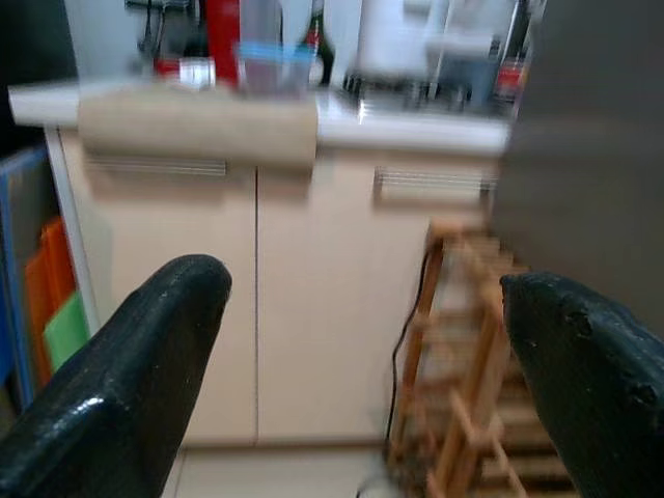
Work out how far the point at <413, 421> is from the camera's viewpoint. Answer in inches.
About 34.2in.
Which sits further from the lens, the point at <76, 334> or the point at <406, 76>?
The point at <406, 76> is the farther one.
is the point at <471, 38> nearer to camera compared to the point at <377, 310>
no
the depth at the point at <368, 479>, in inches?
Roughly 38.4in.
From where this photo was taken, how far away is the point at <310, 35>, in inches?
It's about 39.3in away.
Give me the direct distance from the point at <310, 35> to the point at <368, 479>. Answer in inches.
Best guess: 41.7in.
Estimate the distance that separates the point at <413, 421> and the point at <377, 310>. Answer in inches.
Looks like 10.7in.
